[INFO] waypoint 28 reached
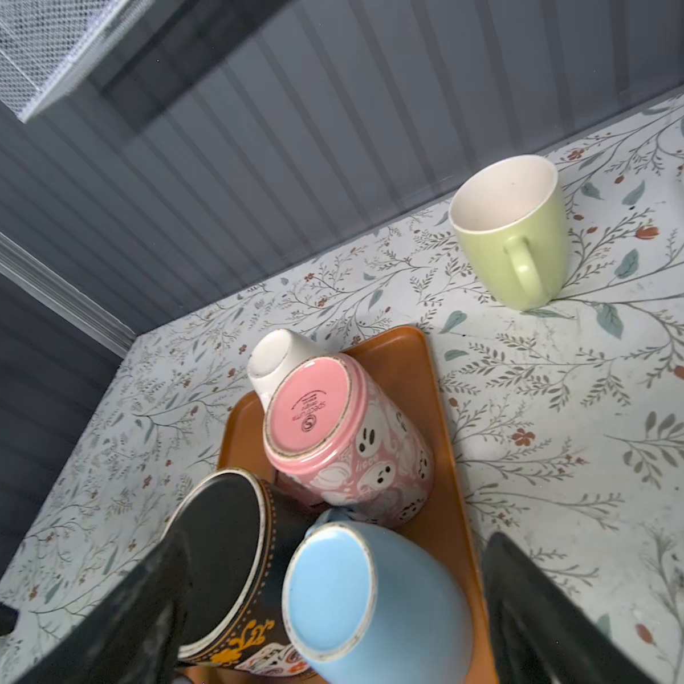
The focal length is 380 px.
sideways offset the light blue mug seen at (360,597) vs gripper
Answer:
right: 1.3 cm
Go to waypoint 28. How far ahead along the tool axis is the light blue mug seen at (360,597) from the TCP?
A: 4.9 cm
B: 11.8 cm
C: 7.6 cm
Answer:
A
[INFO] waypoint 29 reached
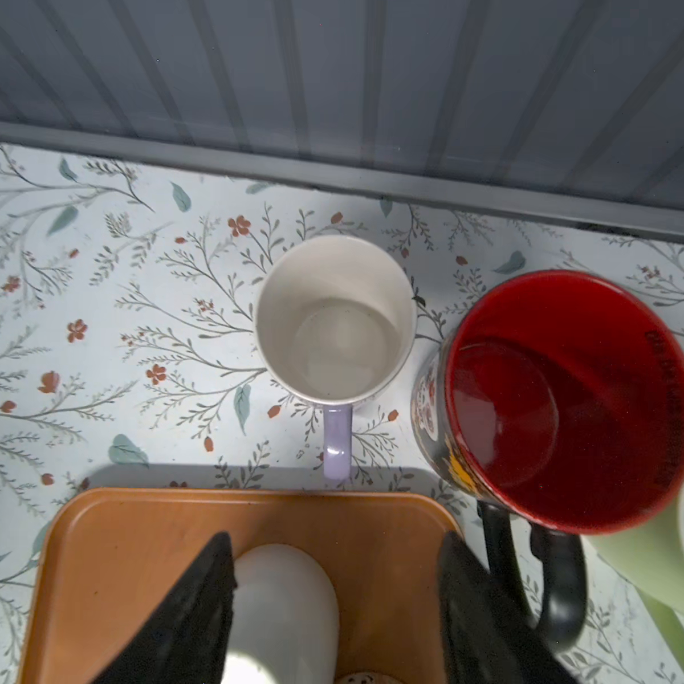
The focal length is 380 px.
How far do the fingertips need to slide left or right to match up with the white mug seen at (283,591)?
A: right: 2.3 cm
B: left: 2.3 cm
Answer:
B
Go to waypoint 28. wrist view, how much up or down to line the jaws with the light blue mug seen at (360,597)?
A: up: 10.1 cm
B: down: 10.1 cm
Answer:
B
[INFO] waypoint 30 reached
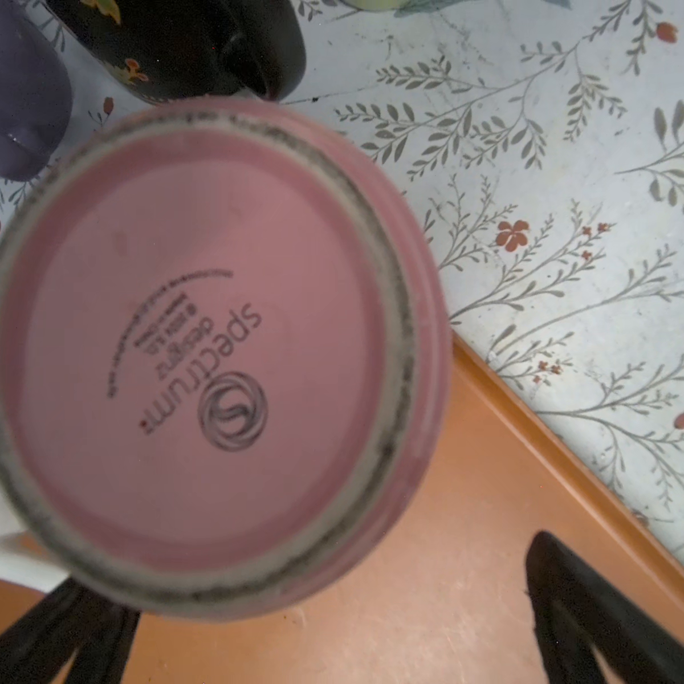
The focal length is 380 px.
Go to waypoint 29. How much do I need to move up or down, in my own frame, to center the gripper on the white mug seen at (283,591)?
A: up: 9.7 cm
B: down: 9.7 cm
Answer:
B
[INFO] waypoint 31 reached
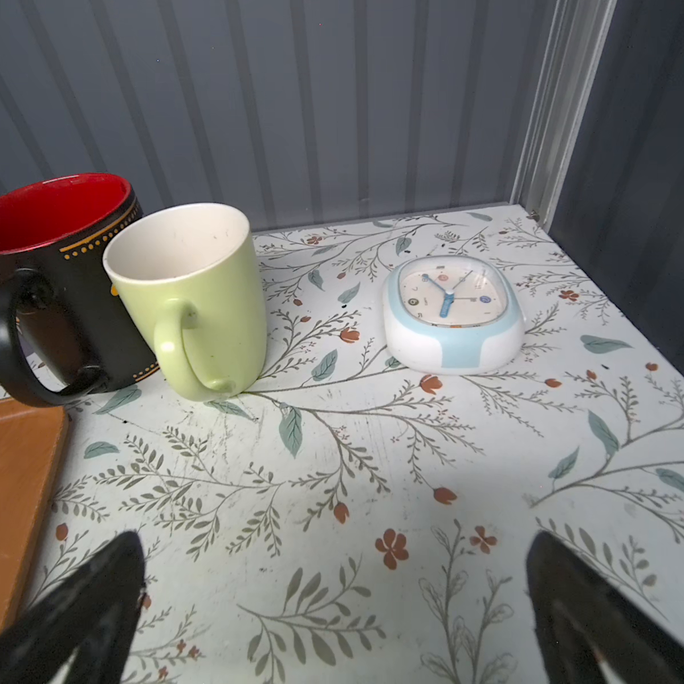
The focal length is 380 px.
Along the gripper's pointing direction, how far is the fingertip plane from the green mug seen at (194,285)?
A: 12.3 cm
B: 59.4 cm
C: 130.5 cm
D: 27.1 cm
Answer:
A
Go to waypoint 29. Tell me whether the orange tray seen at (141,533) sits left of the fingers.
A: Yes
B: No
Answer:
A
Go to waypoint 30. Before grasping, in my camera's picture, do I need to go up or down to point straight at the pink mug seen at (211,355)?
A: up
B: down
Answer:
A
